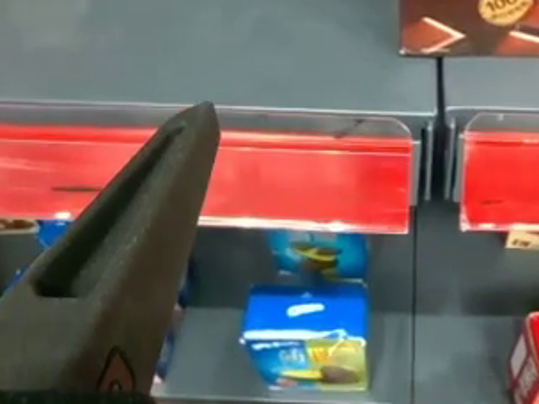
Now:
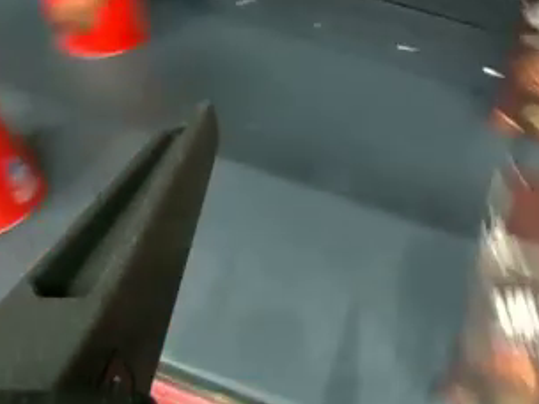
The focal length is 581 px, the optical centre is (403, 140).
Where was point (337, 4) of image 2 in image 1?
out of view
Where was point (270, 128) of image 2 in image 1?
out of view
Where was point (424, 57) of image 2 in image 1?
out of view
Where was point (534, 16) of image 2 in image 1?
out of view
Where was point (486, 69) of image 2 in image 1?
out of view
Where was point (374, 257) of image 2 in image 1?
out of view
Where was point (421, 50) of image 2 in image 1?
out of view
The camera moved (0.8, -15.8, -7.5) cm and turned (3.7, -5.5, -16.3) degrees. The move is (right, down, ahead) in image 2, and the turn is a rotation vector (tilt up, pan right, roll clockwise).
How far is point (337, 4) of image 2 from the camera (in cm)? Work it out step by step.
Same point in image 1: out of view, so can't triangulate
Estimated depth ≈ 50.2 cm
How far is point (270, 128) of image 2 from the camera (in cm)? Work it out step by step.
Same point in image 1: out of view, so can't triangulate
Estimated depth ≈ 42.8 cm
